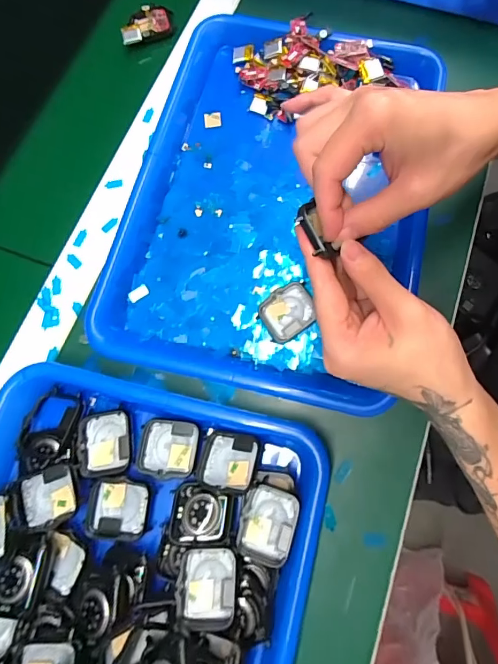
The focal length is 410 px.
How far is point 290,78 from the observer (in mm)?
338

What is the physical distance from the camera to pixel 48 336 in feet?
1.26

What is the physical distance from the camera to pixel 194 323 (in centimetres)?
36.1

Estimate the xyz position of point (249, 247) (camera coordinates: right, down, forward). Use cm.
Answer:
(0.2, -7.8, 35.1)

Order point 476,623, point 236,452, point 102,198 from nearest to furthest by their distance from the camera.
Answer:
point 236,452 → point 102,198 → point 476,623

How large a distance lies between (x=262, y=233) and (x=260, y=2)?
277 mm

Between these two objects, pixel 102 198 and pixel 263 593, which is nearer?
pixel 263 593

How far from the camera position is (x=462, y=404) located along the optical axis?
0.24 m

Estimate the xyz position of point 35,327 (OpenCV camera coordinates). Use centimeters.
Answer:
(-17.2, -1.5, 38.8)

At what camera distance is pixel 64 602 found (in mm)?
356

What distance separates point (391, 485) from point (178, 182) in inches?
12.12

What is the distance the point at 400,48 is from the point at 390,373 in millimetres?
305

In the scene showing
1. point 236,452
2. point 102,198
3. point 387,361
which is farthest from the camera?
point 102,198

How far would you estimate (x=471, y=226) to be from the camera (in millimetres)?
318

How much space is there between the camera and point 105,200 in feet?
1.26

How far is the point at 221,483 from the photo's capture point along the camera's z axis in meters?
0.34

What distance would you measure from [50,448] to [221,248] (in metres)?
0.19

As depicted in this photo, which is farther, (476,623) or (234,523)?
(476,623)

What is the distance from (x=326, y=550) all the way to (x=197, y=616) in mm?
90

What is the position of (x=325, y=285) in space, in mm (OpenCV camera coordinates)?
(46, -31, 238)

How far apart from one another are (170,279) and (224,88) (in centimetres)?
19.5

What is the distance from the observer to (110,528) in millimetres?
358
